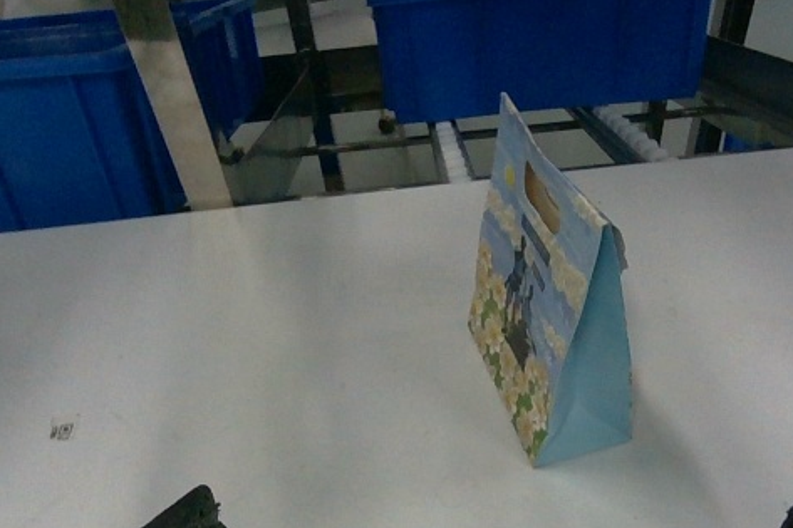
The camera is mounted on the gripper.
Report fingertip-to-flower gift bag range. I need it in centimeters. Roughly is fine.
23 cm
